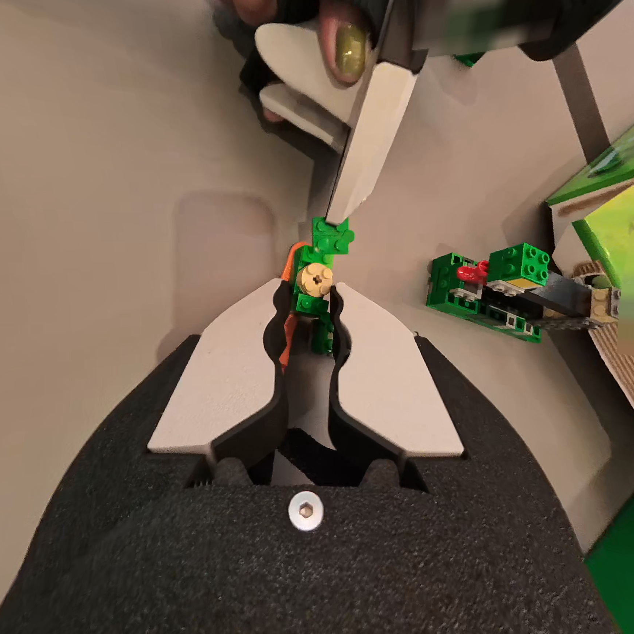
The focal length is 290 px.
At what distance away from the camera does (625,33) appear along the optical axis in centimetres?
31.3

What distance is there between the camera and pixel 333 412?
0.07 metres

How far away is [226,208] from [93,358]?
8.9 centimetres

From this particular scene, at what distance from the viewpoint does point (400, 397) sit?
7.5 centimetres

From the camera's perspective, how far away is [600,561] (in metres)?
0.21

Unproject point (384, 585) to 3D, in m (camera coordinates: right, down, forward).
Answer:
(0.009, 0.038, 0.043)

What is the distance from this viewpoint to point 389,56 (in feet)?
0.31

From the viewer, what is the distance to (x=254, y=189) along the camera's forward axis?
15.0cm

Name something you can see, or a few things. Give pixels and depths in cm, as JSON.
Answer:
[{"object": "tan round stud", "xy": [315, 278], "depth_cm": 13.5}, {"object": "green box", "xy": [611, 222], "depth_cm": 16.5}]

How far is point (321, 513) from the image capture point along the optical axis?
0.05m

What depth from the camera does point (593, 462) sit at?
0.23m

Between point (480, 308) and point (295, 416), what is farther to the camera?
point (480, 308)

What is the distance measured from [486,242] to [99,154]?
23.2cm

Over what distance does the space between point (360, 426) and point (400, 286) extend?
0.415ft

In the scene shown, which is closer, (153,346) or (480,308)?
(153,346)

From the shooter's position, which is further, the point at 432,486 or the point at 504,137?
the point at 504,137

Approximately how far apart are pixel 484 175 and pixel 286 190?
0.508 feet

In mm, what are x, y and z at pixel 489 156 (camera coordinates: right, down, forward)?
(127, -120, 219)
